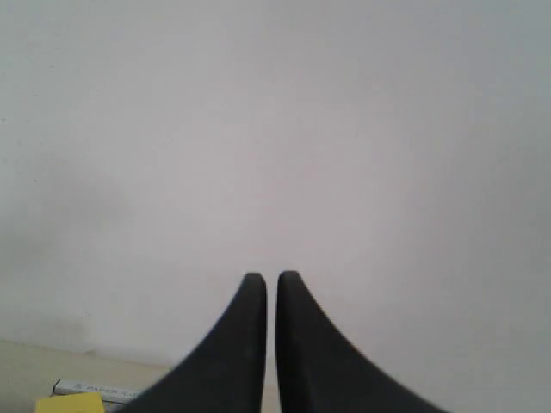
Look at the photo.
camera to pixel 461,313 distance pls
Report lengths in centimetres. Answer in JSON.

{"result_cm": 66.7}

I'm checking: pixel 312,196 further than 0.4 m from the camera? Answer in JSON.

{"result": true}

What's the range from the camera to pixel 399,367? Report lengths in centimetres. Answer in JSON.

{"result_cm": 68.7}

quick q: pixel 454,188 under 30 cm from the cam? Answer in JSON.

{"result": false}

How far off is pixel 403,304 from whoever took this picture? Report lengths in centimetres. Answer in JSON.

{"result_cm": 66.8}

